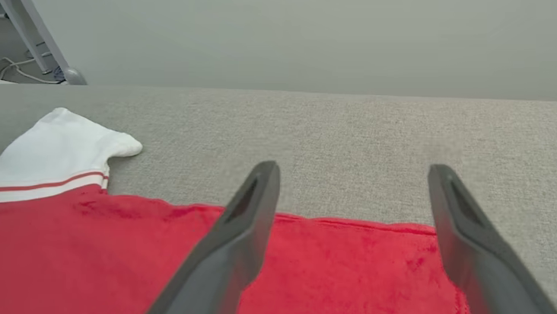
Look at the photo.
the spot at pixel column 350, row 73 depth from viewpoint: 624 mm
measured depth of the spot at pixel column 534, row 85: 523 mm
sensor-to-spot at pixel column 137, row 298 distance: 240 mm
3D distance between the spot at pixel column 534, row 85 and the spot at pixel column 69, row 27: 853 mm
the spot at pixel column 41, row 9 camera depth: 773 mm
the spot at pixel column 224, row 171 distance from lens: 314 mm
